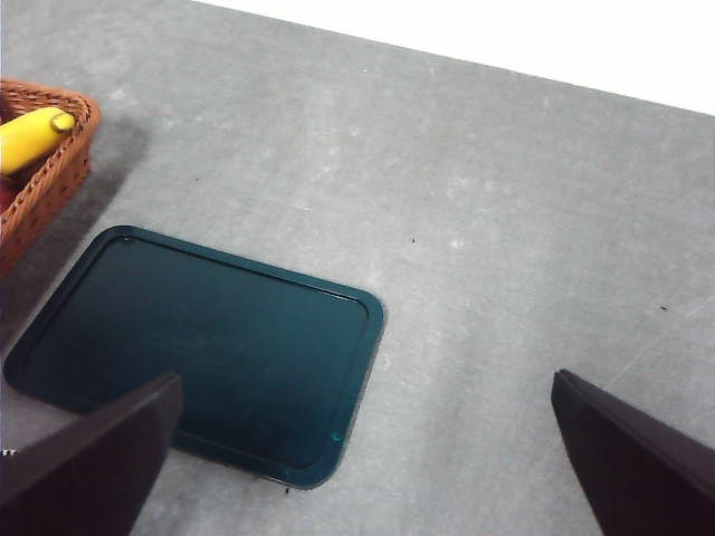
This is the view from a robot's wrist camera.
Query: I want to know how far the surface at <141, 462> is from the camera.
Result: 10.5 centimeters, roughly.
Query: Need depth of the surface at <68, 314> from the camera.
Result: Its depth is about 41.5 centimeters.
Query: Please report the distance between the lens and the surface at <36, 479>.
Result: About 7.6 centimeters from the camera.
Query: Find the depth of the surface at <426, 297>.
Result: Depth: 44.4 centimeters.
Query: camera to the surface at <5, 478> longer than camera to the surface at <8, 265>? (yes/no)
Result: no
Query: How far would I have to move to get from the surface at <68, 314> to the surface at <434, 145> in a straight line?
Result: My estimate is 38.4 centimeters.
